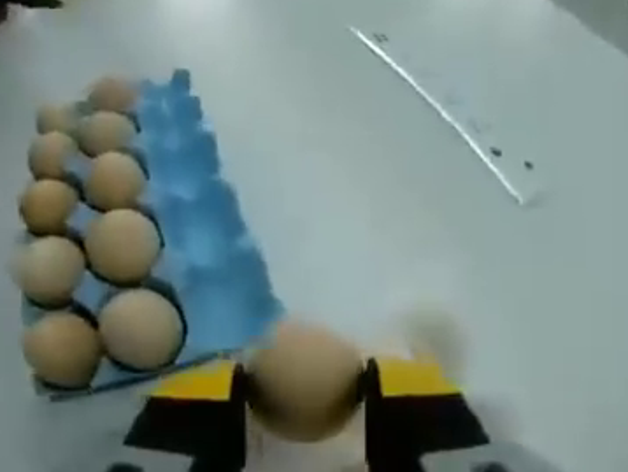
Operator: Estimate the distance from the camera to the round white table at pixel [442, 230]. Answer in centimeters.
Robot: 24.5
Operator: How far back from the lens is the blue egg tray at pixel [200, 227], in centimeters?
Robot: 20.5
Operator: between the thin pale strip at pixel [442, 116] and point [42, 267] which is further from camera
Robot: thin pale strip at pixel [442, 116]
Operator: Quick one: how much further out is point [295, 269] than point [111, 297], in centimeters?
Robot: 5.7
